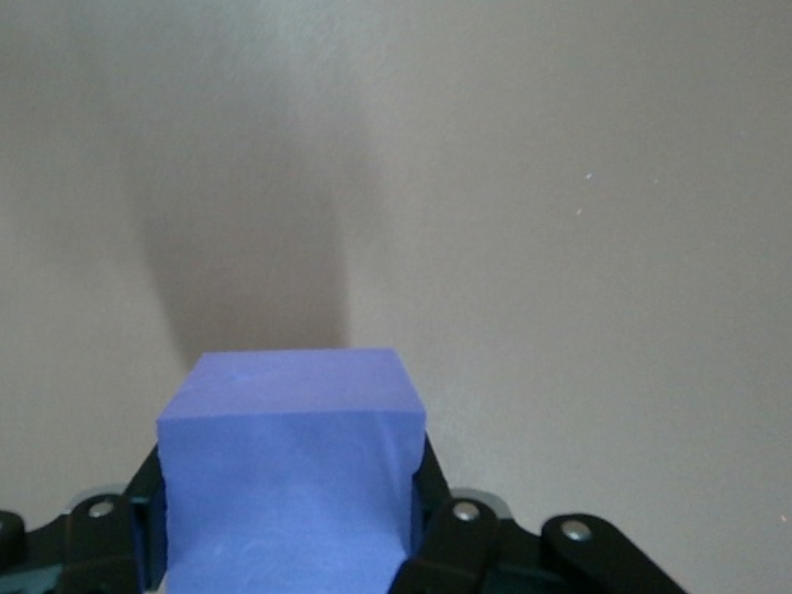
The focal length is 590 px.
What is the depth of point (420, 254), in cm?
23.7
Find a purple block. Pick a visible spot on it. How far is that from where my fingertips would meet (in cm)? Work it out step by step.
Where the fingertips would meet: at (296, 477), depth: about 16.4 cm
Purple block: at (292, 446), depth: about 13.2 cm
Ahead = object depth - fingertip depth = 13.2 - 16.4 = -3.2 cm
Right of the fingertips: about 0.1 cm
Down from the fingertips: about -1.9 cm
Distance = sqrt(ahead^2 + right^2 + down^2) = sqrt((-3.2)^2 + 0.1^2 + (-1.9)^2) = 3.7 cm
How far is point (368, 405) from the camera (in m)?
0.14
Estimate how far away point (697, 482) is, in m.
0.25
